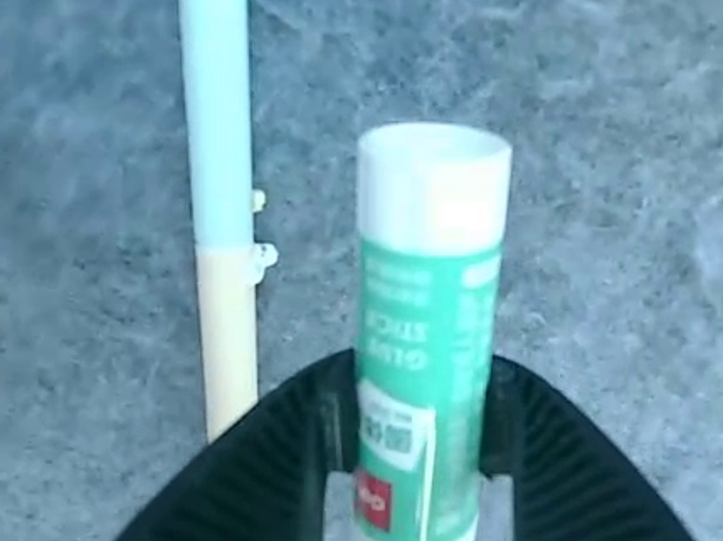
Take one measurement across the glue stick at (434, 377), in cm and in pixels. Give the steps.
True size: about 2.1 cm
Endpoints: (357, 376), (490, 378)
Size in the image = sqrt((490 - 357)^2 + (378 - 376)^2) = 133 px
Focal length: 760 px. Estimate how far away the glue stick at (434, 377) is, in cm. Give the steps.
Depth = focal length * true size / size in the image = 760 * 2.1 / 133 = 12.0 cm
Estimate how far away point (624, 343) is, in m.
0.18
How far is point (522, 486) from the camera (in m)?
0.10
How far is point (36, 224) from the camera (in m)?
0.17
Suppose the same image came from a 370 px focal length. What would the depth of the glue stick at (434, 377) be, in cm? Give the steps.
Depth = focal length * true size / size in the image = 370 * 2.1 / 133 = 5.8 cm
